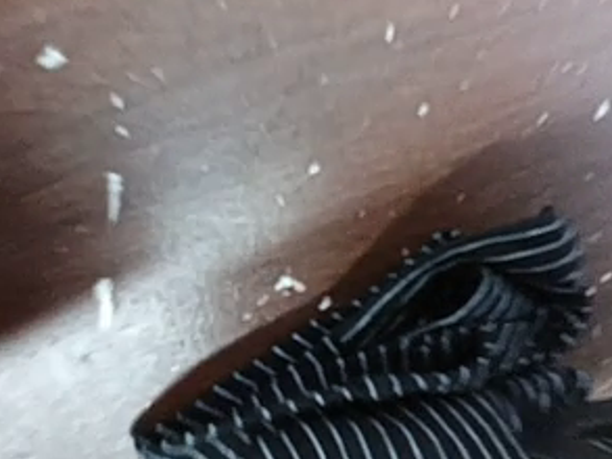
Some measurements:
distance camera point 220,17 Approx. 13.5 cm
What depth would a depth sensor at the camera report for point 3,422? Approx. 13.6 cm
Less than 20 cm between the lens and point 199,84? Yes
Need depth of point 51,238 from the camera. Approx. 13.2 cm
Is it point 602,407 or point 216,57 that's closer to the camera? Point 216,57
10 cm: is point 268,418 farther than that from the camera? Yes
